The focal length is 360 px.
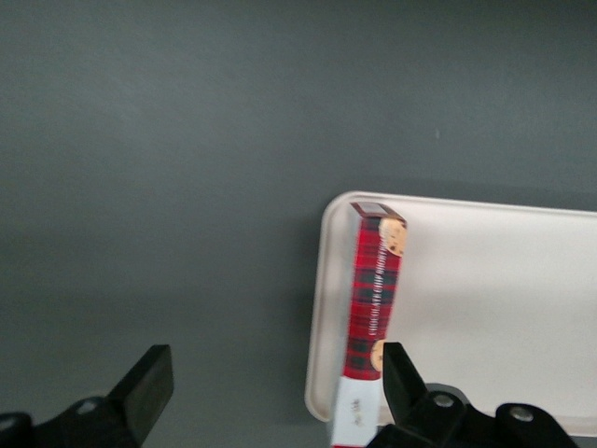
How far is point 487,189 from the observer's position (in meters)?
0.35

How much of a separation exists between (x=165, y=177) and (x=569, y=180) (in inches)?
15.38

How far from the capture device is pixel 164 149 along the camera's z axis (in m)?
0.34

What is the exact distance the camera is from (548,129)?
13.48 inches

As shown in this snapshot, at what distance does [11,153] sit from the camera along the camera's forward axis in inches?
13.20

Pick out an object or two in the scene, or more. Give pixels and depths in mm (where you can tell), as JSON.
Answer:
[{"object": "tray", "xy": [493, 308], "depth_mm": 375}, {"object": "box", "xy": [375, 299]}]

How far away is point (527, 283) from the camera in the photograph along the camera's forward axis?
37.0cm

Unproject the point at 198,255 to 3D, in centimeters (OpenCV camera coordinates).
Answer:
(-10.2, 2.6, 35.8)

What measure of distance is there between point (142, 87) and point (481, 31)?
313 millimetres

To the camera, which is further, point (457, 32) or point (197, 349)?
point (197, 349)

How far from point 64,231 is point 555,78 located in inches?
19.33

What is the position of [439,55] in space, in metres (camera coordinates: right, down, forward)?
(0.127, -0.158, 0.328)

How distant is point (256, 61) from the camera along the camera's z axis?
0.33 meters

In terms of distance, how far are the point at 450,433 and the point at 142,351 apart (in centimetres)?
36.1

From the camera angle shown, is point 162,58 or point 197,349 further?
point 197,349

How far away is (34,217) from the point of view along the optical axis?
0.35 meters

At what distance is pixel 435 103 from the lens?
0.33m
